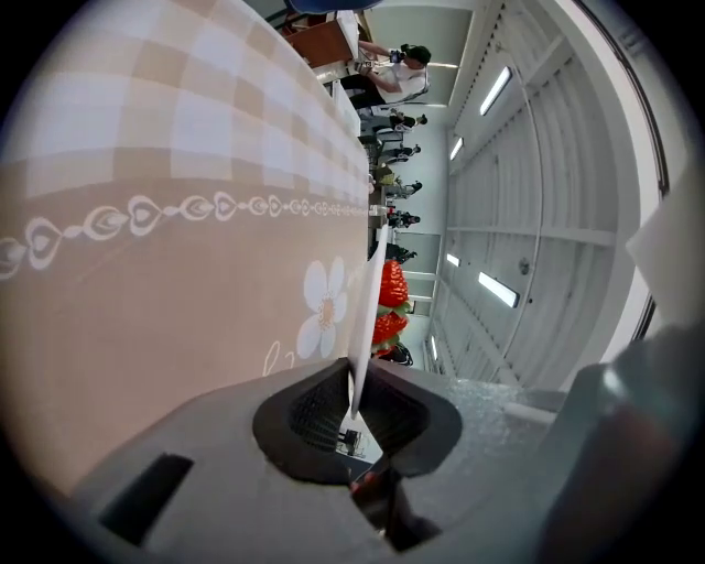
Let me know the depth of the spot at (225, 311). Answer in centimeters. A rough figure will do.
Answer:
10 centimeters or so.
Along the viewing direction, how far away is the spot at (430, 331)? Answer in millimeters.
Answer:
Approximately 5295 millimeters.
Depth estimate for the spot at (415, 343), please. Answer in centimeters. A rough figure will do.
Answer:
The spot at (415, 343) sits about 539 centimeters away.
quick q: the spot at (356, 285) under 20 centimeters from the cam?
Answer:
No
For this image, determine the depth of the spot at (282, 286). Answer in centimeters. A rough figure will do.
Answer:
I'd estimate 16 centimeters.
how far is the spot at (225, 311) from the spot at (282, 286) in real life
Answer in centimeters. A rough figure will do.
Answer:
My estimate is 6 centimeters.
